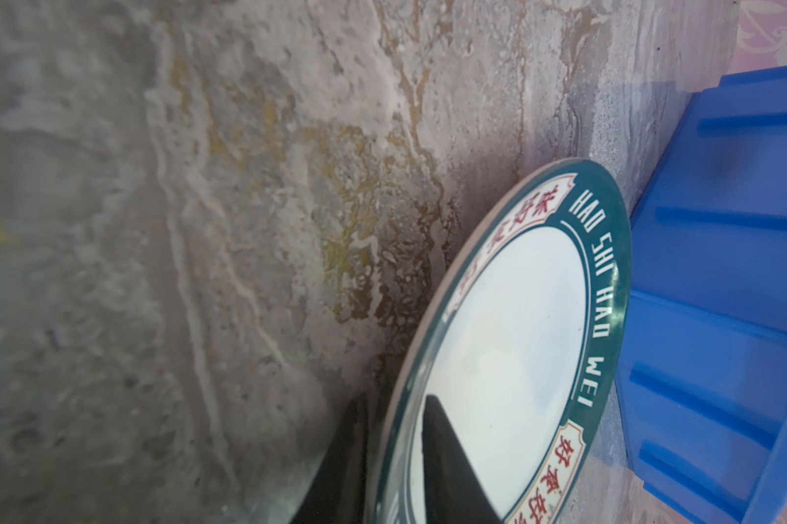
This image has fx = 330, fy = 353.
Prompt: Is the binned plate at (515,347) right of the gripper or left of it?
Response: Right, no doubt.

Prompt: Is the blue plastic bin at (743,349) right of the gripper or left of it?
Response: Right, no doubt.

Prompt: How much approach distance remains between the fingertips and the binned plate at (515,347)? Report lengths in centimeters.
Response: 4.0 cm in the pointing direction.

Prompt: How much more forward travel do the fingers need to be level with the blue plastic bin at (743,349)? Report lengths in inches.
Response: Something like 2.2 in.

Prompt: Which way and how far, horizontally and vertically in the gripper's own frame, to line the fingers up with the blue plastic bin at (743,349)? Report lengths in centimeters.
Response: Move 17.2 cm right and 3.6 cm down.

